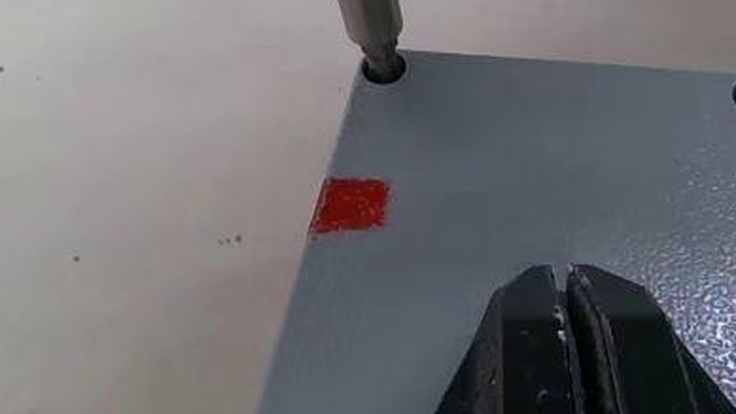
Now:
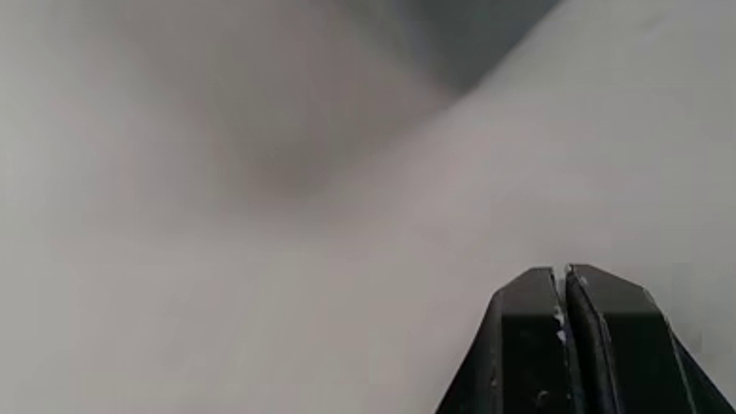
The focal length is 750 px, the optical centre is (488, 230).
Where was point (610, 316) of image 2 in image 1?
on the gripper
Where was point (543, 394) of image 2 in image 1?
on the gripper
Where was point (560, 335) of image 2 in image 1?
on the gripper
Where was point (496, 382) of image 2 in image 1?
on the gripper
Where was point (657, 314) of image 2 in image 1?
on the gripper
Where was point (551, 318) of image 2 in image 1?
on the gripper
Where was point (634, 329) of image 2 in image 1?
on the gripper
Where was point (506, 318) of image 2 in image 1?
on the gripper
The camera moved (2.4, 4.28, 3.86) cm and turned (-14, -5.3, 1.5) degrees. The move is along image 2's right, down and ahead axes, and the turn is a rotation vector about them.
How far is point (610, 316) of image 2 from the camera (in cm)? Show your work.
Same point in image 1: it moves with the camera, so can't triangulate
Estimated depth: about 7.4 cm
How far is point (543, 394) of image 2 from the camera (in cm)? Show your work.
Same point in image 1: it moves with the camera, so can't triangulate
Estimated depth: about 6.7 cm
